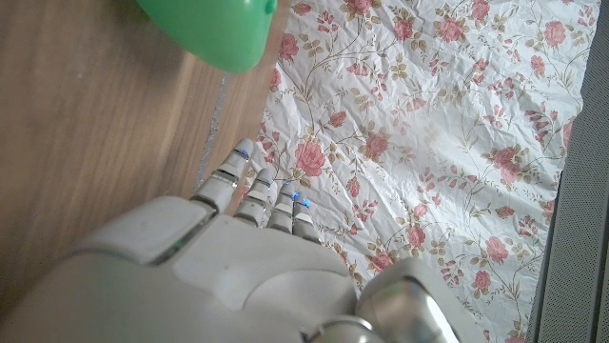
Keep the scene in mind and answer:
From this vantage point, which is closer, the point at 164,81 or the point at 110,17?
the point at 110,17

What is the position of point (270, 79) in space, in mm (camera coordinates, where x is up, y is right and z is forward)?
(225, -91, 520)

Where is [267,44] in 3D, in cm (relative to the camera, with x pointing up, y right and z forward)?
(24.3, -7.9, 41.7)

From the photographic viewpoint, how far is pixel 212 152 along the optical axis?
27.7 centimetres

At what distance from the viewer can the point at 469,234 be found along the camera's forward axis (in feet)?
1.881

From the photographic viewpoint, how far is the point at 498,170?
587 millimetres

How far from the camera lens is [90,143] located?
11.2 centimetres

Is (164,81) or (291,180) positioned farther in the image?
(291,180)

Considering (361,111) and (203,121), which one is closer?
(203,121)

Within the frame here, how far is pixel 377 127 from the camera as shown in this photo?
554 millimetres

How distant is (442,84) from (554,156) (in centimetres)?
36.6

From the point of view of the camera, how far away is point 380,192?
1.822ft

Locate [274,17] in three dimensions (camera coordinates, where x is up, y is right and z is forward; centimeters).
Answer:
(29.6, -6.7, 42.3)

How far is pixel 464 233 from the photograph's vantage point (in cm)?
57.1

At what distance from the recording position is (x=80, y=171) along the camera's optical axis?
0.362 feet

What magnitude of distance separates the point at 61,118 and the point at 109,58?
0.123 feet

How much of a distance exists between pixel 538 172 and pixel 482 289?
33.3 centimetres

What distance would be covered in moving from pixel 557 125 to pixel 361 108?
20.74 inches

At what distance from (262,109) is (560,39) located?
2.727 ft

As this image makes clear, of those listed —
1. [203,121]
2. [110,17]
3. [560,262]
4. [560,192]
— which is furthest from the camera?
[560,262]

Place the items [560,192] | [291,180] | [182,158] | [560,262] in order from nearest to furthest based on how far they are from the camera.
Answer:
[182,158]
[291,180]
[560,192]
[560,262]

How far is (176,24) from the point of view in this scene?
115 mm

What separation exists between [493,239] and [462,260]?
10.6 centimetres
